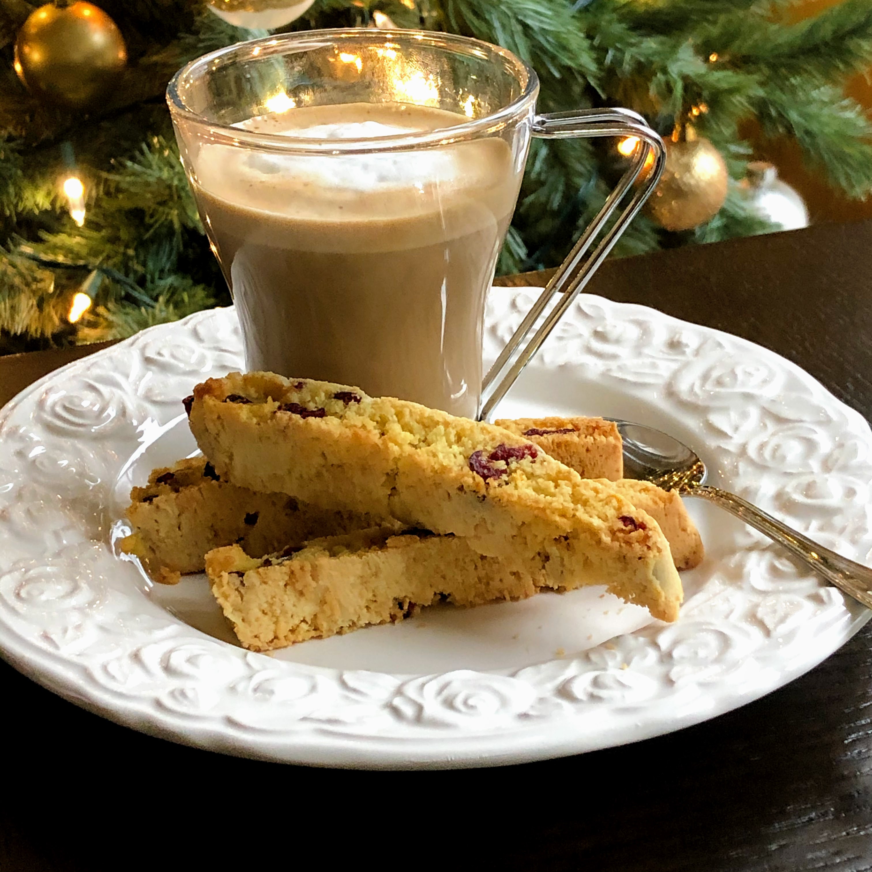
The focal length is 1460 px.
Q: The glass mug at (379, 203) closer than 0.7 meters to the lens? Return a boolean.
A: True
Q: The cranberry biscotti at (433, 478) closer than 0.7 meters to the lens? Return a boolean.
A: True
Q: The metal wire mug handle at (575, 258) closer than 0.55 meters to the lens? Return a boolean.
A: True
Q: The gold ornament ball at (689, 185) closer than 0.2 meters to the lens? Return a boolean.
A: False
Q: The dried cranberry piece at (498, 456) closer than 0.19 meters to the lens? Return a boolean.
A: False
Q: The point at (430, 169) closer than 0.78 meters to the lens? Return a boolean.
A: True
